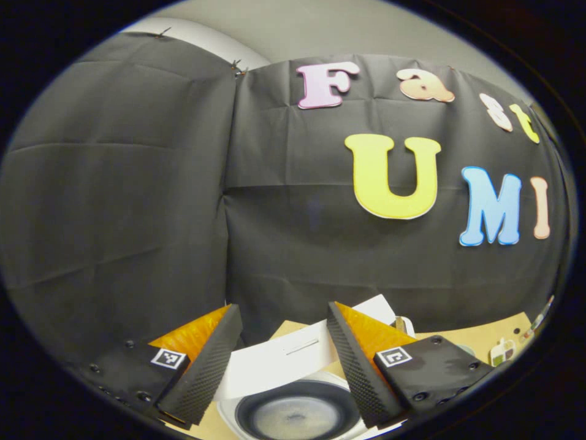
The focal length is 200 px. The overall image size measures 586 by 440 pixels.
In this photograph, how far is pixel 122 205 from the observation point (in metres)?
0.435

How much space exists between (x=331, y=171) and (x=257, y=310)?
2.495 feet

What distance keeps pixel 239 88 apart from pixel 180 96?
0.407 metres

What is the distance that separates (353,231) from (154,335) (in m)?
0.894

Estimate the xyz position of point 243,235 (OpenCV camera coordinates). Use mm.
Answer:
(-214, 75, 826)

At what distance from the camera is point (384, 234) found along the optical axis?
616 mm

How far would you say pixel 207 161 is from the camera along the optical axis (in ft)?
2.430

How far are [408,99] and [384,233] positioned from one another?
24.11 inches

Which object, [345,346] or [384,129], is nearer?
[345,346]

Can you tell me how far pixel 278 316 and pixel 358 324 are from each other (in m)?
0.802

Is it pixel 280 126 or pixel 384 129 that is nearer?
pixel 384 129

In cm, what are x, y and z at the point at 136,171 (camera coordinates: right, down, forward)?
(-50.6, -18.5, 47.2)

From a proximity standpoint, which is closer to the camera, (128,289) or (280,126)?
(128,289)

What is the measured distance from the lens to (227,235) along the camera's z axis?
866 millimetres

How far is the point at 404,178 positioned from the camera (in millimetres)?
577

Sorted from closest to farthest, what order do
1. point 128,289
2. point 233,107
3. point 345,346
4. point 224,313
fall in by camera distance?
1. point 345,346
2. point 224,313
3. point 128,289
4. point 233,107

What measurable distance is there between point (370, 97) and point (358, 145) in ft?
0.906

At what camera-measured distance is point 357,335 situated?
9.4 cm

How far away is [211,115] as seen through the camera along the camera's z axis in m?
0.719

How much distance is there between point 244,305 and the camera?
85.6 cm

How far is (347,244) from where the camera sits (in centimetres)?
66.3

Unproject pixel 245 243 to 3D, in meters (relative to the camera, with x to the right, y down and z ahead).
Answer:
(-0.205, 0.118, 0.822)

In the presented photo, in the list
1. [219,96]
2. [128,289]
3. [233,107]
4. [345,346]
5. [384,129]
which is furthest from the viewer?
[233,107]
